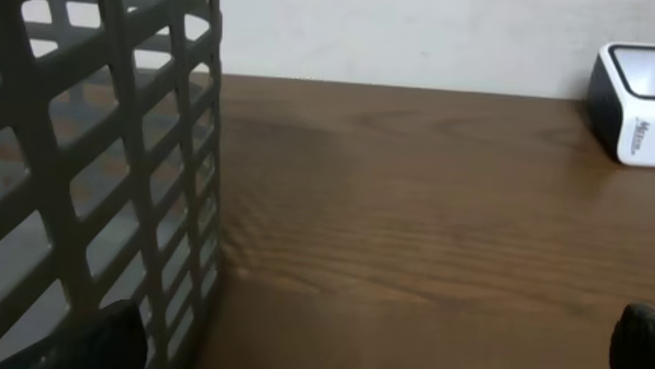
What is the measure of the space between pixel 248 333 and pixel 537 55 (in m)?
0.47

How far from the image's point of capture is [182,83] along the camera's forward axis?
0.19 m

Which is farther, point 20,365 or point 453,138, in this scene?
point 453,138

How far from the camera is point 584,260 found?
353 mm

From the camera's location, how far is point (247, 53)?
0.63 meters

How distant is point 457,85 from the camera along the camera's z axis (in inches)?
23.80

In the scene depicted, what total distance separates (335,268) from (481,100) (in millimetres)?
335

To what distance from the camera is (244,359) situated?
294 mm

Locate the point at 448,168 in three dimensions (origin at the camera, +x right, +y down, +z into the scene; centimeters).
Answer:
(11.5, -1.5, 45.7)

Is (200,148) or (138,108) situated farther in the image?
(200,148)

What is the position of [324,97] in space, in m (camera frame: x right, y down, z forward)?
(-0.003, -0.105, 0.588)

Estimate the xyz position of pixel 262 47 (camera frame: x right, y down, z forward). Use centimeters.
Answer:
(-8.1, -17.3, 62.2)

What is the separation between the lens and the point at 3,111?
108mm

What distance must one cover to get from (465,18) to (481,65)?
0.206 ft

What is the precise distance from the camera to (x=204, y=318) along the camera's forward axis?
308mm

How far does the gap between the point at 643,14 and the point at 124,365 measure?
62.6 cm

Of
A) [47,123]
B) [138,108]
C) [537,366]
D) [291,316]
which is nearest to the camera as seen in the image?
[47,123]

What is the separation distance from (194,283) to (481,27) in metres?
0.46

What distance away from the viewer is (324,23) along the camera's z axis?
591mm

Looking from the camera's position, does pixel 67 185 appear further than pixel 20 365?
Yes

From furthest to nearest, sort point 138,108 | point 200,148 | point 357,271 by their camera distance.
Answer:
point 357,271 → point 200,148 → point 138,108

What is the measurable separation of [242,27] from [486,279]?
1.422ft

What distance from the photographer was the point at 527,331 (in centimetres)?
30.3
